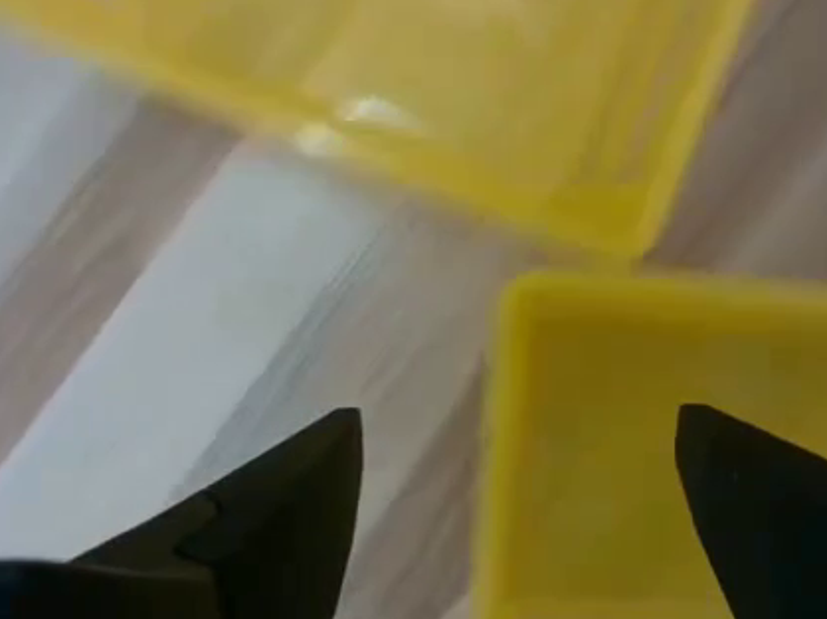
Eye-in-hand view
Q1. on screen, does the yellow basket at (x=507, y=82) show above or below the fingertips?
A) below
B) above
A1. B) above

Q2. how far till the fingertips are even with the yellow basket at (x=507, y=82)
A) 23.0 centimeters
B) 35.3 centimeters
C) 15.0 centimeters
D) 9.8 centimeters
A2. D) 9.8 centimeters

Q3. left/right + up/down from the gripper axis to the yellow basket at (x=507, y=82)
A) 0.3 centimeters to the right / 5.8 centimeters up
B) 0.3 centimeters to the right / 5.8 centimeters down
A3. A) 0.3 centimeters to the right / 5.8 centimeters up

